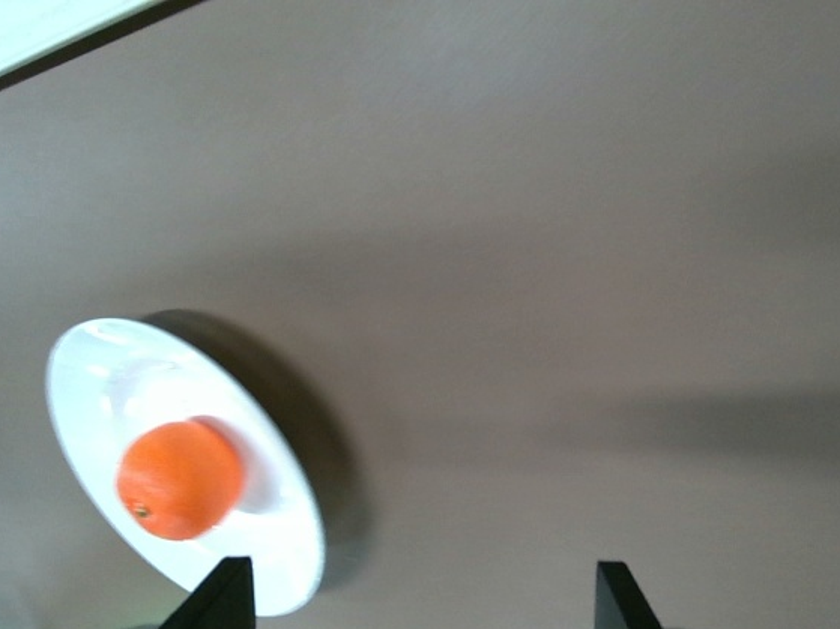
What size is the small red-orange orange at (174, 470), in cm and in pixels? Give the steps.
True span ~ 7.0 cm
Endpoints: (144, 434), (218, 523)
Span in the image = sqrt((218 - 144)**2 + (523 - 434)**2) = 116 px
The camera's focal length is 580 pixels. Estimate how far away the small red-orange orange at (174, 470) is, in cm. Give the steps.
Depth = focal length * true span / span in the image = 580 * 7.0 / 116 = 35.0 cm
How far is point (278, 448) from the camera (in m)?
0.298
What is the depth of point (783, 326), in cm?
20.8
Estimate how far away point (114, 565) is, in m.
0.532
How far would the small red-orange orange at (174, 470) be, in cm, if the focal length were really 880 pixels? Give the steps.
Depth = focal length * true span / span in the image = 880 * 7.0 / 116 = 53.1 cm
